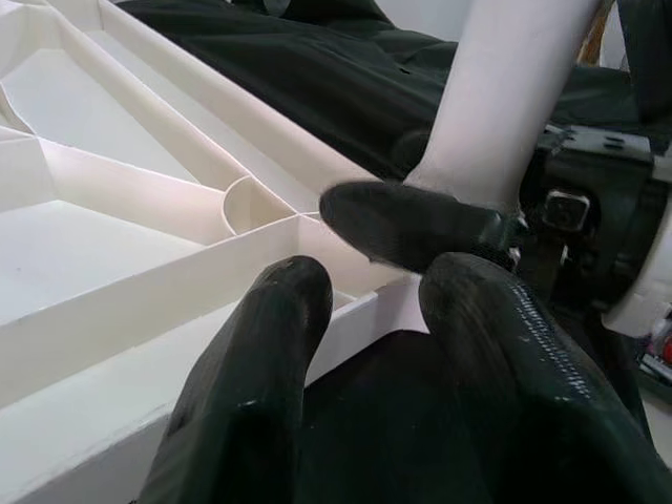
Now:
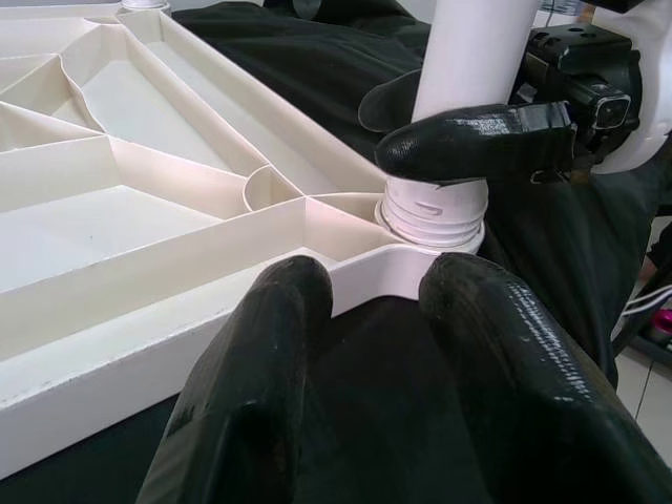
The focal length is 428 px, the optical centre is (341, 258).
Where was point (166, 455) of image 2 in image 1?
on the gripper
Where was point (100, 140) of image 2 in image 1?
[27, 143]
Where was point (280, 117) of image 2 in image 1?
[254, 119]
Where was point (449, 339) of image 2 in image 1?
on the gripper
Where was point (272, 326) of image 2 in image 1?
on the gripper
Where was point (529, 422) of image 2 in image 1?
on the gripper
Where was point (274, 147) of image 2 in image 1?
[247, 154]
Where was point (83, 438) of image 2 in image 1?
out of view
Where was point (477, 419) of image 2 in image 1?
on the gripper
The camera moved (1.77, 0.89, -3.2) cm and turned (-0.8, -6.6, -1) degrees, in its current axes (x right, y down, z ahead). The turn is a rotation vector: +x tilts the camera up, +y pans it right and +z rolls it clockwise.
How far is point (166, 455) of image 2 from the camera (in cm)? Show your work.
In image 1: it moves with the camera, so can't triangulate
Estimated depth ~ 5.9 cm
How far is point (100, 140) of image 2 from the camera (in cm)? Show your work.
In image 1: (27, 143)
Lens distortion: small
With the camera's turn undone = (27, 143) rotated by (0.8, 6.6, 1) degrees = (98, 140)
Disparity in x = 98 - 100 = -2 px, too small to triangulate
Estimated depth ~ 18.4 cm
